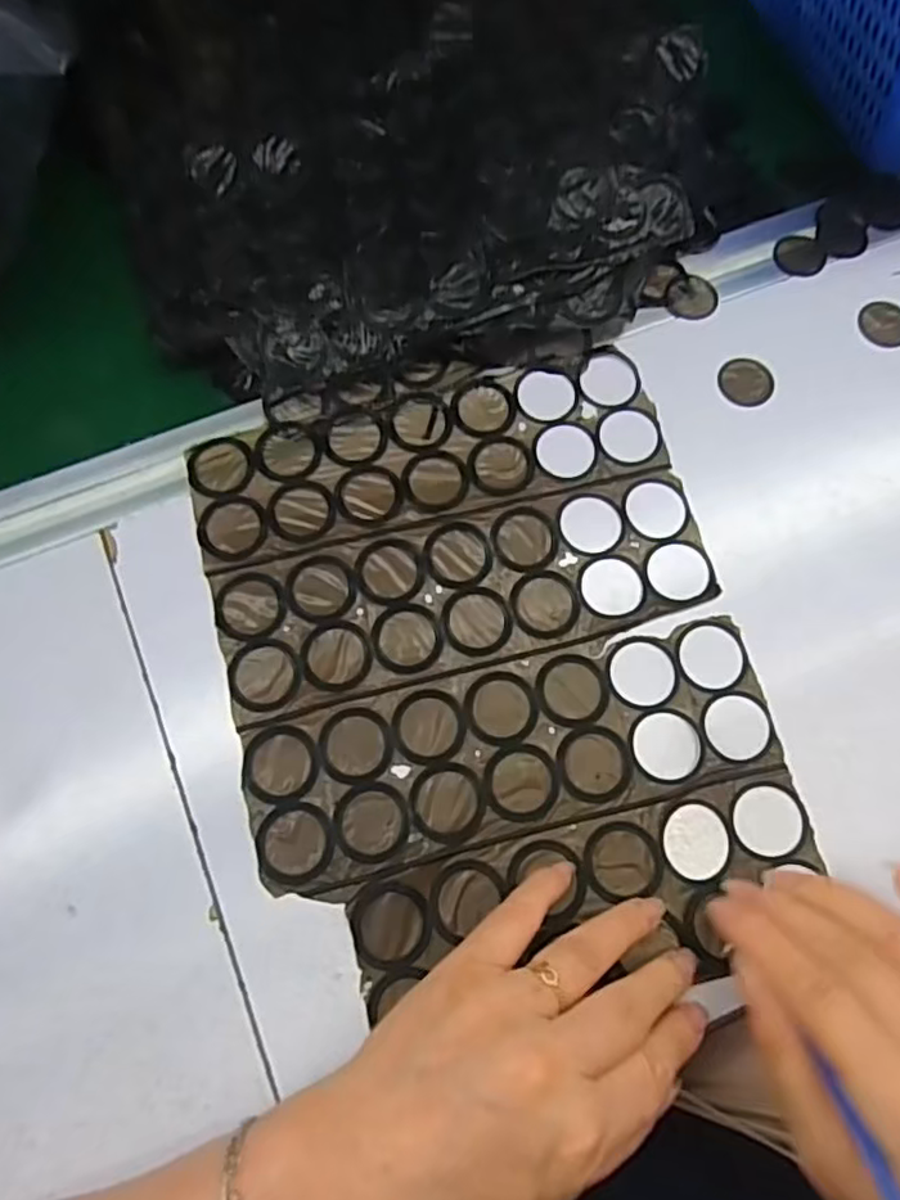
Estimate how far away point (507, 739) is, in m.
0.326
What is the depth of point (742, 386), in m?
0.385
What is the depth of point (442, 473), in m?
0.367
